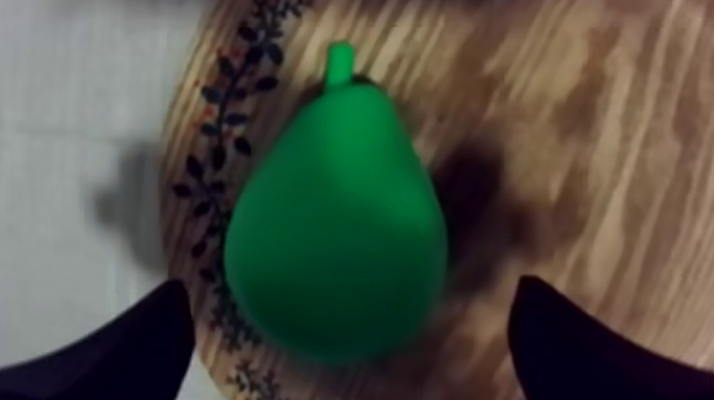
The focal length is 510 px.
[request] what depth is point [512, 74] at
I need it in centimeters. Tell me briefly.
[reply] The camera sees point [512, 74] at a depth of 15.9 cm.
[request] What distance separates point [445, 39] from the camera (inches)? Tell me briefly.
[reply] Relative to the camera, point [445, 39] sits at a depth of 6.2 in.
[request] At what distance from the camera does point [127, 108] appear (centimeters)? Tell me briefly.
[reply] Point [127, 108] sits 17.1 cm from the camera.
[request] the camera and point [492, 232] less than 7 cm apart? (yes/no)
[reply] No.
